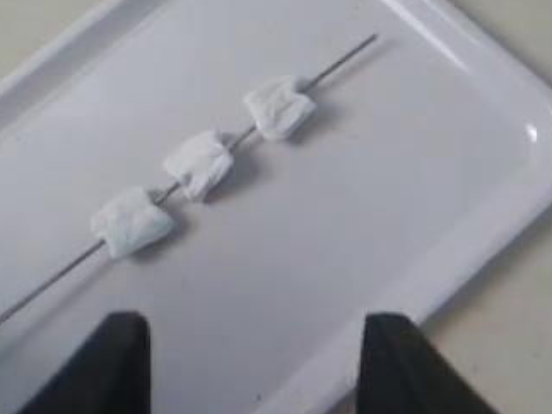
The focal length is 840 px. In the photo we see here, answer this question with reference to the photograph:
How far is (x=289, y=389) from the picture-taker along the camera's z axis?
1.054 feet

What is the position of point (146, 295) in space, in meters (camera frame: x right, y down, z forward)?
(-0.052, 0.035, 0.338)

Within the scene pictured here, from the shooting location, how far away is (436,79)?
0.348m

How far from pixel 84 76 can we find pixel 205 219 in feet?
0.289

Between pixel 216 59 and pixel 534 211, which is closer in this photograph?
pixel 534 211

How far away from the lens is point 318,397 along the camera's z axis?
0.315 m

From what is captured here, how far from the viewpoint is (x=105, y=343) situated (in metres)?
0.105

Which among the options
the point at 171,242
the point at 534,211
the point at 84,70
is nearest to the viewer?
the point at 534,211

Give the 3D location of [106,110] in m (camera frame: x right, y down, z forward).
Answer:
(-0.074, -0.042, 0.363)

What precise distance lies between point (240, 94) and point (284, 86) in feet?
0.064

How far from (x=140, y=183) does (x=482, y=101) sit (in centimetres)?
14.5

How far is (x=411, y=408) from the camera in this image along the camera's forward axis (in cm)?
9.3

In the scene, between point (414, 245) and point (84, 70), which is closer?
point (414, 245)

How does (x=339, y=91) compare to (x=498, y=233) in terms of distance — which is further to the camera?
(x=339, y=91)

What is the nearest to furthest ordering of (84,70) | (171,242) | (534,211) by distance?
(534,211) → (171,242) → (84,70)

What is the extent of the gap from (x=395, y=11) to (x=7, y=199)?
18.4 cm

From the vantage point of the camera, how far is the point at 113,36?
371 mm

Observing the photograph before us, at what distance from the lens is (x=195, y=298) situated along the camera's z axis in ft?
1.101

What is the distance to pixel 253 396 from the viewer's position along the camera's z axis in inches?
12.73

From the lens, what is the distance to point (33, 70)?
0.363 meters

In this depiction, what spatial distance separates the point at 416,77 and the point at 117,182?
0.133m

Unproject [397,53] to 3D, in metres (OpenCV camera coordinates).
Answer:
(0.051, -0.065, 0.353)

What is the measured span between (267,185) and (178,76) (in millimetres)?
65
